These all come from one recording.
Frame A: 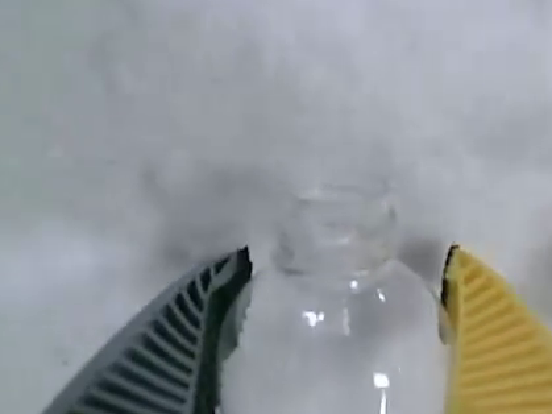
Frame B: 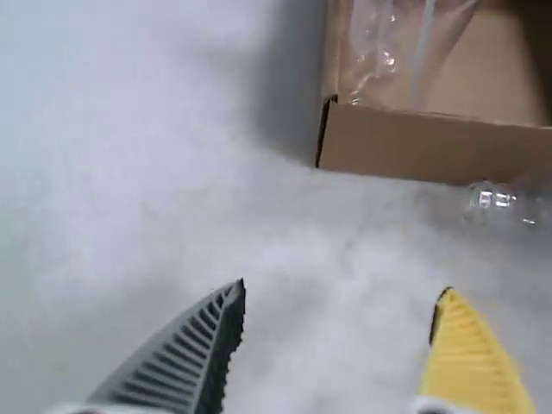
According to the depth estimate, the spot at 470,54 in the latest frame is 24.1 cm from the camera.
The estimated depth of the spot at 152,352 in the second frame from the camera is 9.1 cm.
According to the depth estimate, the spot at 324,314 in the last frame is 17.6 cm from the camera.
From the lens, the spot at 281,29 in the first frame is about 11.1 cm away.
